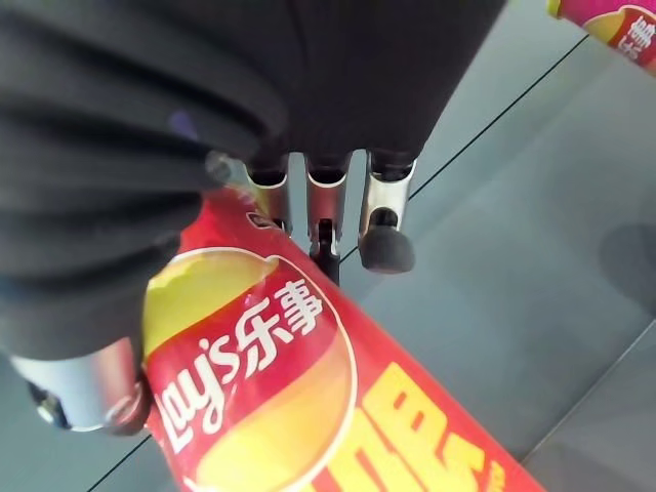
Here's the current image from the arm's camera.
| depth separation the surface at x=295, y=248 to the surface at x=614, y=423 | 12.3 cm |
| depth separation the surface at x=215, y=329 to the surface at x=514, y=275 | 19.5 cm |
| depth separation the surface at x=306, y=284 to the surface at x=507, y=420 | 16.6 cm |
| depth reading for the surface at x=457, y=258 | 28.7 cm |
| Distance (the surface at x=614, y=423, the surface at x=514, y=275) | 12.1 cm |
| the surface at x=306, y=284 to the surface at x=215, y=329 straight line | 2.6 cm |
